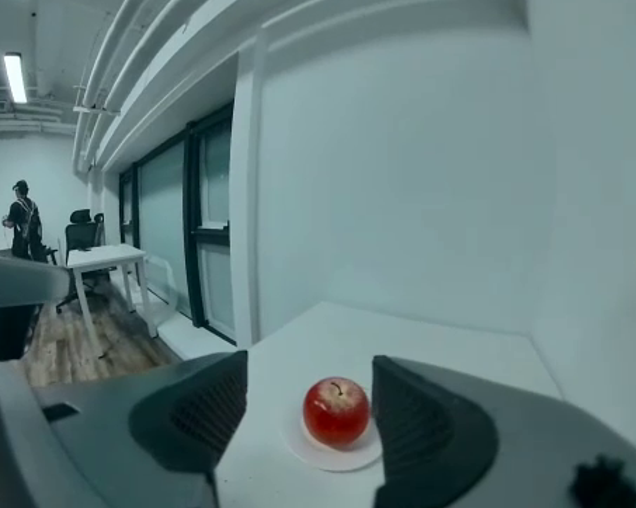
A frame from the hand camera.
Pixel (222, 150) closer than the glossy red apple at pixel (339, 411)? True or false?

false

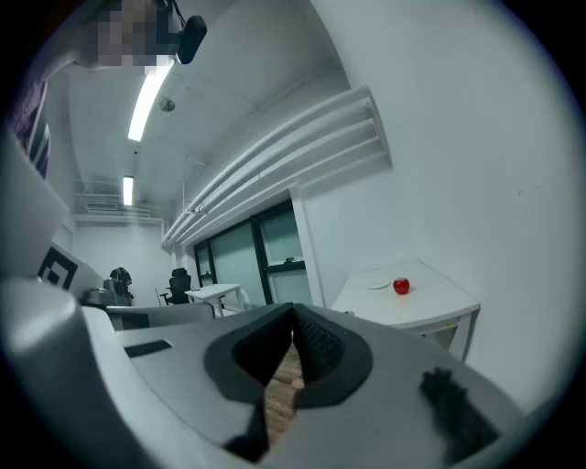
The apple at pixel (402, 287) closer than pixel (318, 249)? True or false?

true

